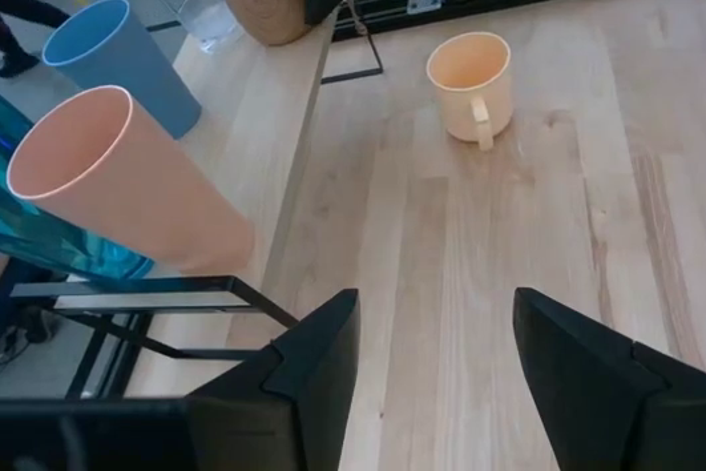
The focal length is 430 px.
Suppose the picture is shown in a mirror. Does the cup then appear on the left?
yes
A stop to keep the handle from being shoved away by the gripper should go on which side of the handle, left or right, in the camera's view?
right
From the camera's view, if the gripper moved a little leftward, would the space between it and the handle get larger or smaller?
larger
